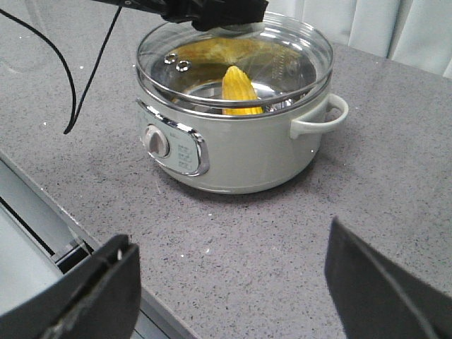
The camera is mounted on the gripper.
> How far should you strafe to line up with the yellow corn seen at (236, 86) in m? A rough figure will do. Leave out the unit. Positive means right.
+0.01
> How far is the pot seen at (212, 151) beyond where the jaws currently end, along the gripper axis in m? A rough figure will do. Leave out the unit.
0.25
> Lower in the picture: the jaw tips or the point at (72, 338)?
the point at (72, 338)
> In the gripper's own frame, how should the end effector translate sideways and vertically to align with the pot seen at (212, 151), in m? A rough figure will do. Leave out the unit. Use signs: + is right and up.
-0.02, -0.05
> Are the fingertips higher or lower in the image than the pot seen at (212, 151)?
lower
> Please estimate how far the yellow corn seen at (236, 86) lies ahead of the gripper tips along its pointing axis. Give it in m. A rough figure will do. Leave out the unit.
0.37
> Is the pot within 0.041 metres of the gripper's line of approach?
no
